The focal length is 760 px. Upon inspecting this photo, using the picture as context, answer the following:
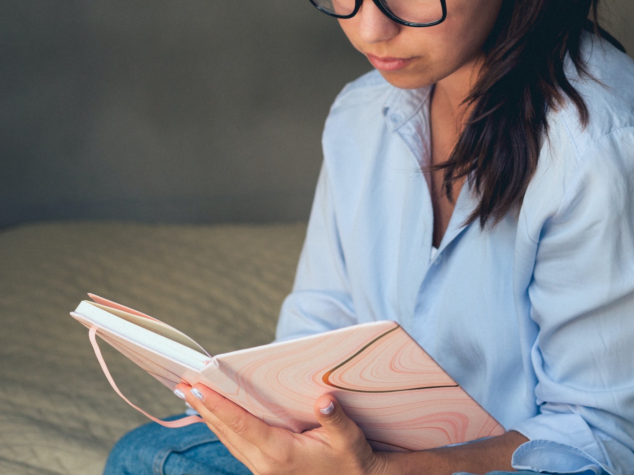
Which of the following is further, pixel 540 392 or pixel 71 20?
pixel 71 20

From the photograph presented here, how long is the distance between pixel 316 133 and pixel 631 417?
240cm

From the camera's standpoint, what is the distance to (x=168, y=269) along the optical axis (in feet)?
6.82

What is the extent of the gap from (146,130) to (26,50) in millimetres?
499

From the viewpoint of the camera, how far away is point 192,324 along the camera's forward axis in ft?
5.86

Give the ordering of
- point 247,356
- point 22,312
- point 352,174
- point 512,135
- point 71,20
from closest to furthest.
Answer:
point 247,356 < point 512,135 < point 352,174 < point 22,312 < point 71,20

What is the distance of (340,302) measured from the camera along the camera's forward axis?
3.77ft

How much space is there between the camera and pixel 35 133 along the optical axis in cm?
283

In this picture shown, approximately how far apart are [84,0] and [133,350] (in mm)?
2380

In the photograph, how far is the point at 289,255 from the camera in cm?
216

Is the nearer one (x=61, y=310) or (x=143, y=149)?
(x=61, y=310)

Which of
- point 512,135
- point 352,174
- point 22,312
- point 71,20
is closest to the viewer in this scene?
point 512,135

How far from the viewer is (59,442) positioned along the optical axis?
1.28 meters

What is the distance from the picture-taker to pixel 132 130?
2.95 meters

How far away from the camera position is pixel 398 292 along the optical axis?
1.03 m

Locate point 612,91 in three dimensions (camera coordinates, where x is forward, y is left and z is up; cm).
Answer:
(80, -32, 16)

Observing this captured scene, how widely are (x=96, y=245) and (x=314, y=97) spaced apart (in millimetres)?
1216

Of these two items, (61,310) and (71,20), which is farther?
(71,20)

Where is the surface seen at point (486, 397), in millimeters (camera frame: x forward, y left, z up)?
(956, -214, -203)

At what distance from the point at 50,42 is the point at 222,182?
81cm

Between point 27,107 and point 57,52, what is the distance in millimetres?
227

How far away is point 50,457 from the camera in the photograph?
49.0 inches

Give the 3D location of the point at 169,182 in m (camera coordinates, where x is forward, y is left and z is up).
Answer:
(3.03, 0.58, 0.22)
